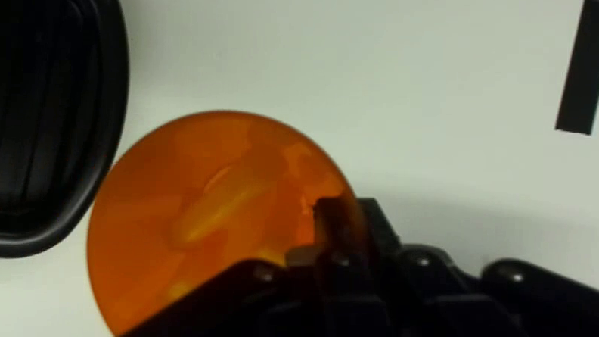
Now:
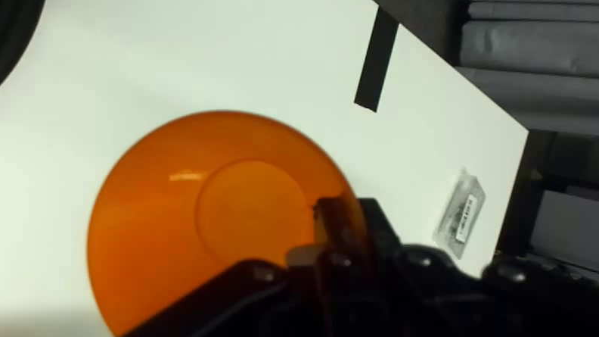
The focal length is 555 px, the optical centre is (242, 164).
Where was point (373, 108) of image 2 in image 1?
[586, 130]
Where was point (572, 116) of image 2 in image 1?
out of view
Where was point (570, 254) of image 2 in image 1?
out of view
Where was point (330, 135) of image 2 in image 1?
[521, 177]
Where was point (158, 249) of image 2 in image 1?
out of view
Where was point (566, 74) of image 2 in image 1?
out of view
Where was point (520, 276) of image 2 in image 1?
on the gripper
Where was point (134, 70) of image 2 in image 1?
hidden
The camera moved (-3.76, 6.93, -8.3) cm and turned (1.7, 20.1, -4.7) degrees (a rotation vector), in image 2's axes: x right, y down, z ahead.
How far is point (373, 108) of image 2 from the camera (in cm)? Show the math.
Match in image 1: (586, 130)
Lens distortion: small
Without the rotation = (586, 130) rotated by (-1.7, -20.1, 4.7) degrees = (358, 167)
Parallax in y = 167 - 108 = 59 px
Pixels from centre = 167 - 164 = 3 px
Depth = (focal length × move down - pixels from centre × move ahead) / parallax = (555 × 6.93 - 3 × (-8.3)) / 59 = (3846.15 - (-24.9)) / 59 = 3871.05 / 59 = 65.6 cm
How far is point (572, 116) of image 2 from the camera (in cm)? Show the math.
Match in image 1: out of view, so can't triangulate
Depth ≈ 208.1 cm
